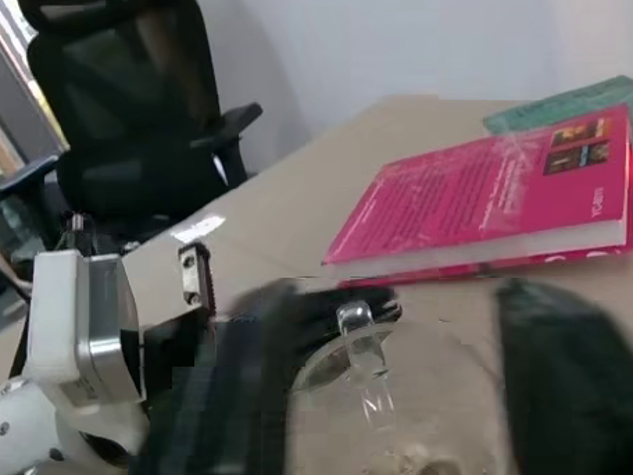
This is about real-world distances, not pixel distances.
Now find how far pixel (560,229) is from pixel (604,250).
3.2 cm

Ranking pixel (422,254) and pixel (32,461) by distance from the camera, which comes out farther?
Pixel (422,254)

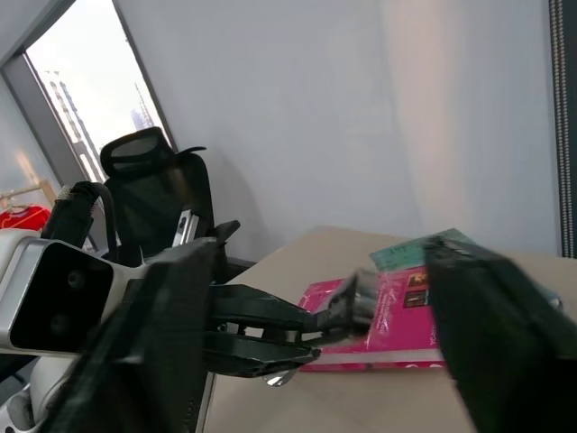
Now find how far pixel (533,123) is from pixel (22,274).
82.9 cm

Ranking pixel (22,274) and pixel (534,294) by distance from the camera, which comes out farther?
Pixel (22,274)

